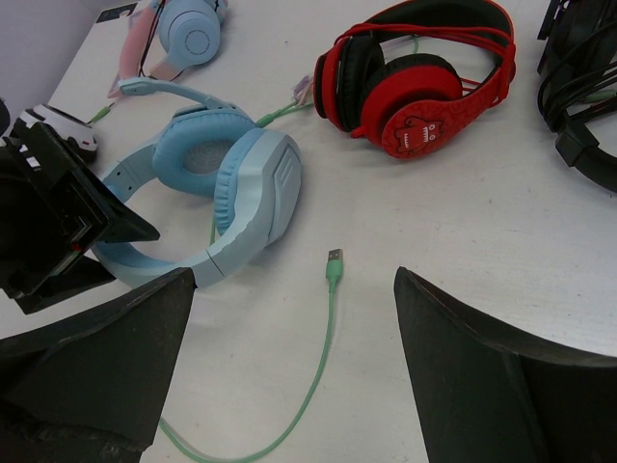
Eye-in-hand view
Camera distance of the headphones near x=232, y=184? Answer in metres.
Depth: 0.315 m.
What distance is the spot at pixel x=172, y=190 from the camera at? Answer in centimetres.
The depth is 47.4 cm.
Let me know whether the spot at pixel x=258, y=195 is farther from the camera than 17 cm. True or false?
true
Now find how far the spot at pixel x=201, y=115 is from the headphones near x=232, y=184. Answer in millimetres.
My estimate is 80 mm.
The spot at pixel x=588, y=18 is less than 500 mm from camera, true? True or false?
true
